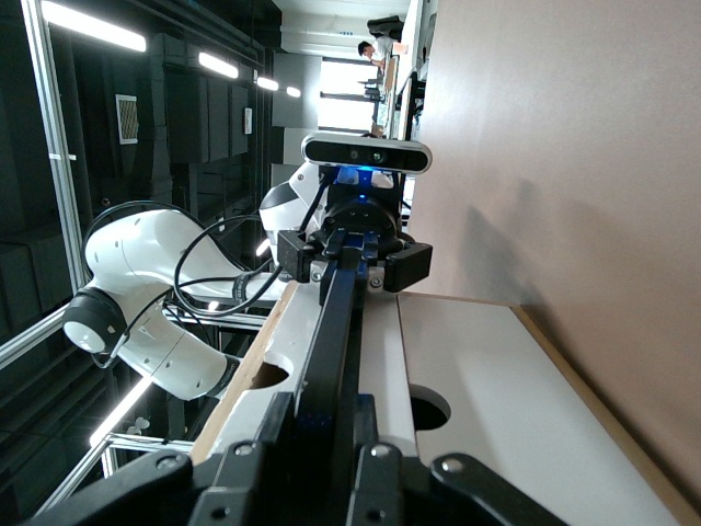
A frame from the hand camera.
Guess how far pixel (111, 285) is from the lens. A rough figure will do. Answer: Roughly 26 in from the viewpoint.
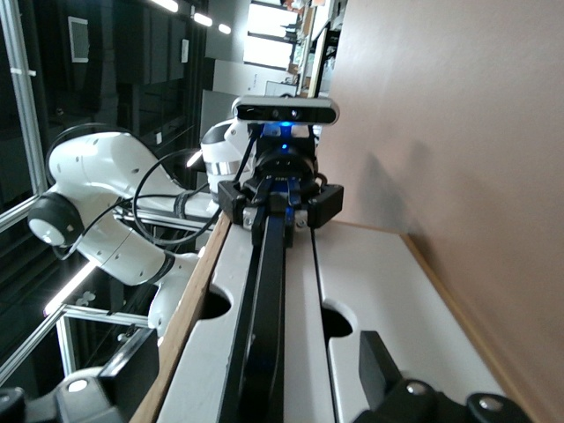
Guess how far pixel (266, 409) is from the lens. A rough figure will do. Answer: Roughly 6 in from the viewpoint.
